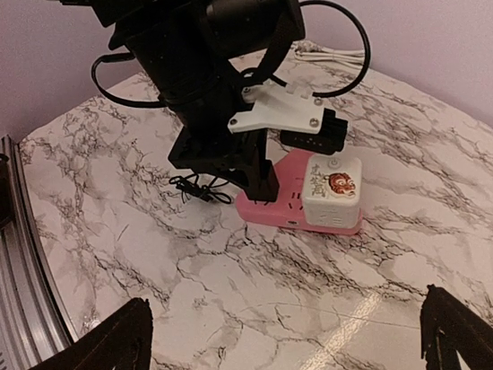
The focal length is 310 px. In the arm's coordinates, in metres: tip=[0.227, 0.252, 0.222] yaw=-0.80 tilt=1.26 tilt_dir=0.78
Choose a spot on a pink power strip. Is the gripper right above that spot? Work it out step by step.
Pink power strip: at (285, 213)
Going straight down, the gripper lands: below the image
Gap right in the image: about 0.001 m
Gap up in the image: about 0.179 m
Image right, in the arm's axes = (cos(yaw), sin(yaw)) = (cos(-0.80), sin(-0.80)) = (0.697, -0.717)
Image up, in the arm's axes = (-sin(yaw), cos(yaw)) = (0.717, 0.697)
Move = gap right * image right + gap up * image up = 0.001 * (0.697, -0.717) + 0.179 * (0.717, 0.697) = (0.129, 0.124) m
New position = tip + move = (0.227, 0.252) + (0.129, 0.124) = (0.356, 0.376) m
Distance to move = sqrt(0.129^2 + 0.124^2) = 0.179 m
Lined up (within 0.02 m)? 0.179 >= 0.02, so no
